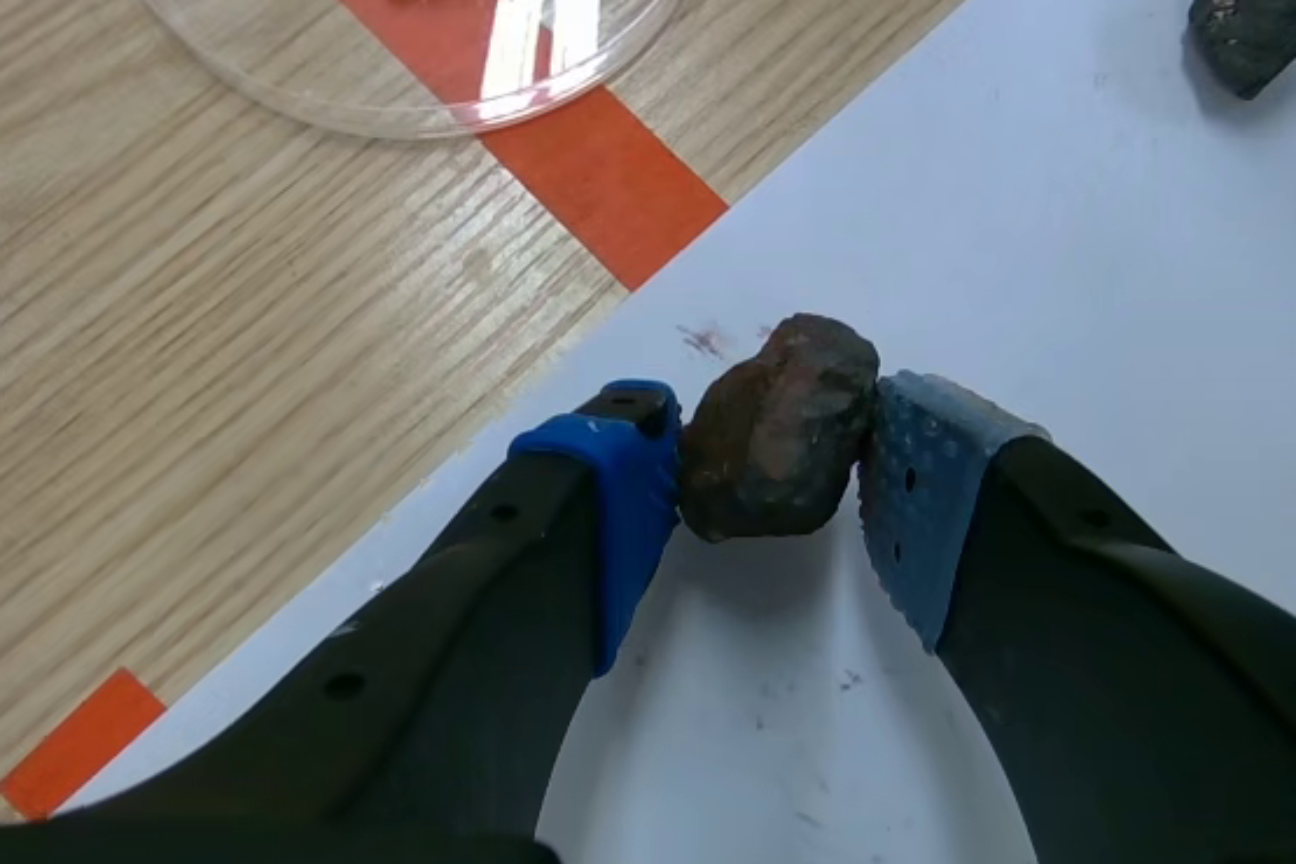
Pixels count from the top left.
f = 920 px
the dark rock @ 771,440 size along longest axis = 3.0 cm
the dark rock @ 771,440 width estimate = 2.1 cm
